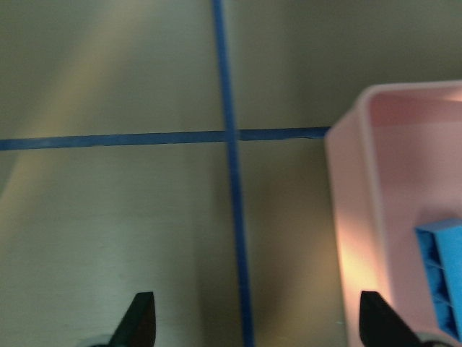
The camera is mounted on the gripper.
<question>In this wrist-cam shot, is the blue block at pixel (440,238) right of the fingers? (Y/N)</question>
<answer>Y</answer>
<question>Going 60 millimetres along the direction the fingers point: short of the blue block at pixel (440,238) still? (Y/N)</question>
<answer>Y</answer>
